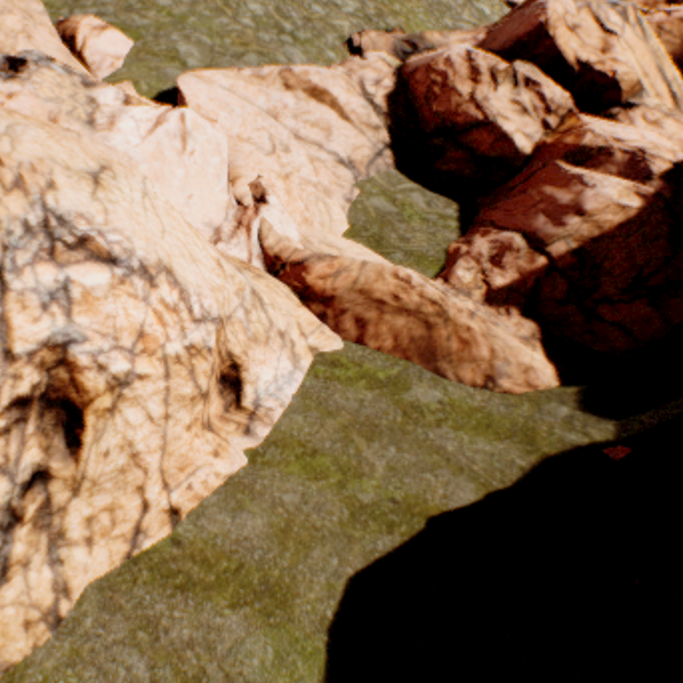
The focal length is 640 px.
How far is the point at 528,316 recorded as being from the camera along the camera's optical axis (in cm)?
1819

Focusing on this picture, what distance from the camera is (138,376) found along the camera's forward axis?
10221 millimetres

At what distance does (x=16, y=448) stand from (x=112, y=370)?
181 cm

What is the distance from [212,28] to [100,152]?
57.5 feet

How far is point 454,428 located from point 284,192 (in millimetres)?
9340

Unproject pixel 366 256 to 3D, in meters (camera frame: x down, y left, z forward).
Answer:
(-2.51, -0.66, 18.67)

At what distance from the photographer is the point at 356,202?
22079 mm

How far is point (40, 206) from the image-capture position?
895 centimetres

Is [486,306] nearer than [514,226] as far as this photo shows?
Yes

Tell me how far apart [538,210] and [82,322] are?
1528cm

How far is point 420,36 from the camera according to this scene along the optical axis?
29.8 m

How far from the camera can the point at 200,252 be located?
1270cm

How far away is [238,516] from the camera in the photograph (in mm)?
12064

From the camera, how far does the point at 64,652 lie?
9.78 m

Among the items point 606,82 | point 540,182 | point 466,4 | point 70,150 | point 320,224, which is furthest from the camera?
point 466,4

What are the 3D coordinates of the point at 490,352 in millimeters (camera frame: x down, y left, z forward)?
(219, -3507, 16001)

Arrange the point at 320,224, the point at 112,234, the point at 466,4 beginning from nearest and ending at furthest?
the point at 112,234 < the point at 320,224 < the point at 466,4

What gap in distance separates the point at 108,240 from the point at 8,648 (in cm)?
638

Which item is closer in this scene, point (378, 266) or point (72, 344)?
point (72, 344)

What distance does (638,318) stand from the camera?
58.0ft

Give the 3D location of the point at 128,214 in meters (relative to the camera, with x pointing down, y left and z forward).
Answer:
(-2.16, 3.63, 10.41)

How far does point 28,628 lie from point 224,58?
21.6 metres

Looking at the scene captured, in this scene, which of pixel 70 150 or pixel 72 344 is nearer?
pixel 72 344
